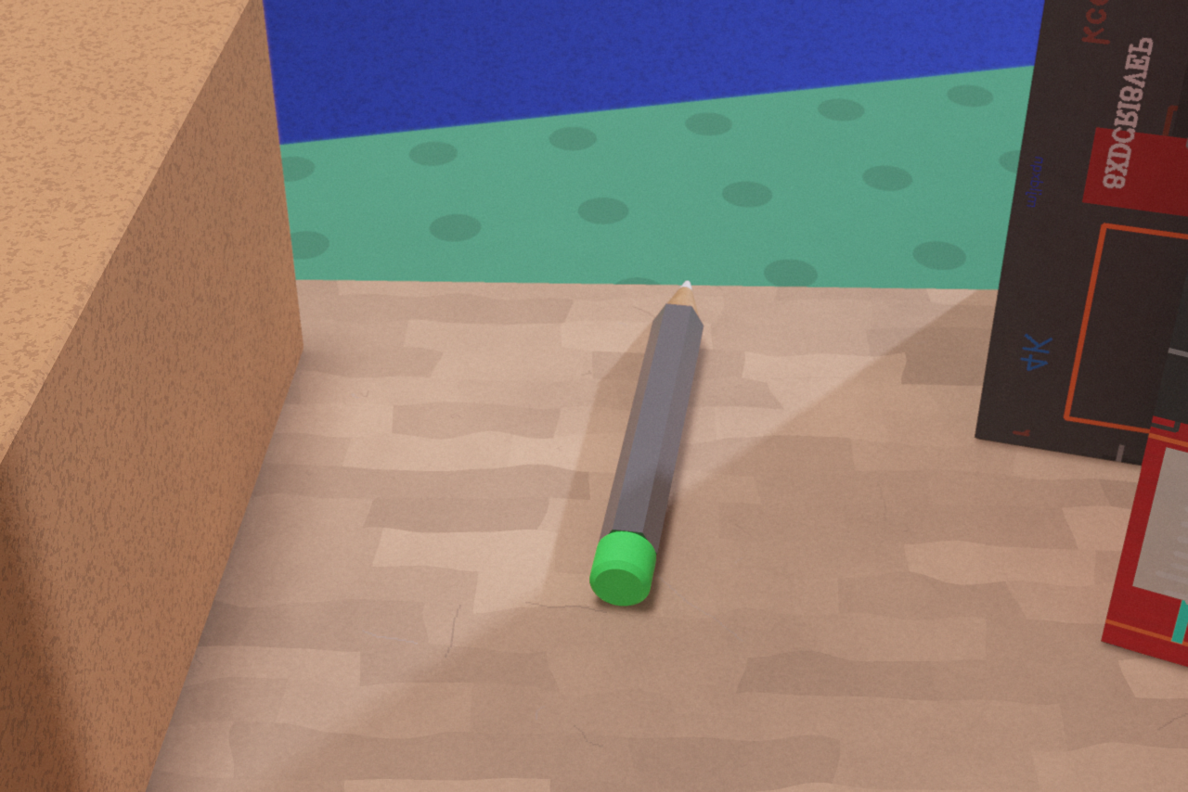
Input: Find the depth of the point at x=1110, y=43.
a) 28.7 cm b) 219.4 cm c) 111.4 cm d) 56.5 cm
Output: a
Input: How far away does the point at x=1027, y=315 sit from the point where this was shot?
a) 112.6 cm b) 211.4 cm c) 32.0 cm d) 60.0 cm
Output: c
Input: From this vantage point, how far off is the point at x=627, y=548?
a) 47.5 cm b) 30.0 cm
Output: b
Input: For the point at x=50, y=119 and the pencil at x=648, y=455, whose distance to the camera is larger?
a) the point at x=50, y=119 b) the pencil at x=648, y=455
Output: b
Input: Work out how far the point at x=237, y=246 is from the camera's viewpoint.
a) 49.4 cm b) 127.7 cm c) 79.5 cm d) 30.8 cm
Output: d
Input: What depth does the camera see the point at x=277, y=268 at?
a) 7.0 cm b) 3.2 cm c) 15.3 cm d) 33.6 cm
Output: d
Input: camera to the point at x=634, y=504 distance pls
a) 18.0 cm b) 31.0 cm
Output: b
